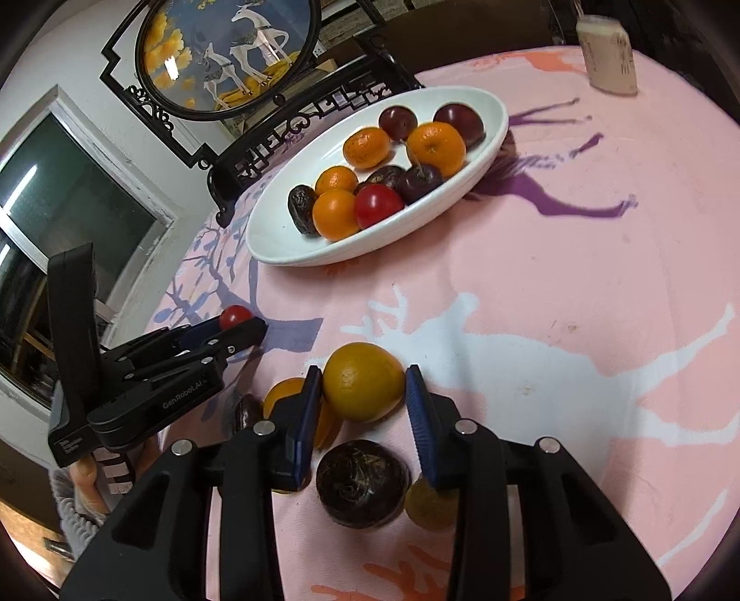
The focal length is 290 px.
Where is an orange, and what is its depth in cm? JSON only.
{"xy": [363, 387], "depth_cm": 10.8}
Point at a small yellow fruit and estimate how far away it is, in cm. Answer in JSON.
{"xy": [430, 509], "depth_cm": 7.8}
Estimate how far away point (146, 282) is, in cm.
100.0
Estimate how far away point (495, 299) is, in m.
0.128
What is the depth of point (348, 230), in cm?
18.3
